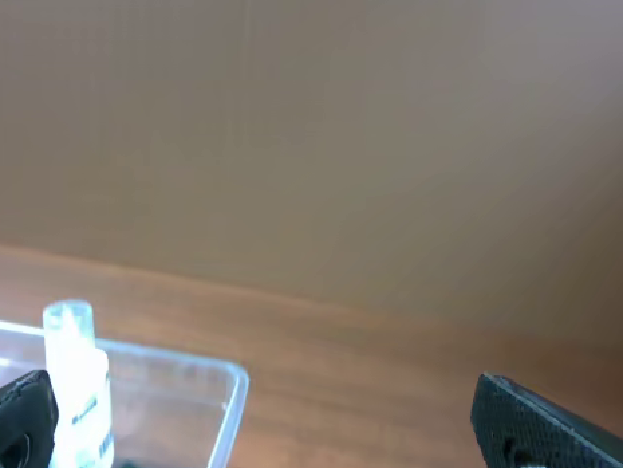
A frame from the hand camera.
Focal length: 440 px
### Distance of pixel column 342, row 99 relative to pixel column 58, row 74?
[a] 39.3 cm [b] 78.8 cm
a

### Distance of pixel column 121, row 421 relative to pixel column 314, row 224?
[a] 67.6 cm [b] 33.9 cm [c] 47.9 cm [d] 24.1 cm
b

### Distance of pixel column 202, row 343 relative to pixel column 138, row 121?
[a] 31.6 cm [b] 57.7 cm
a

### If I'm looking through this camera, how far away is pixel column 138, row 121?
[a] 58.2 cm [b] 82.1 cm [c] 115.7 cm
a

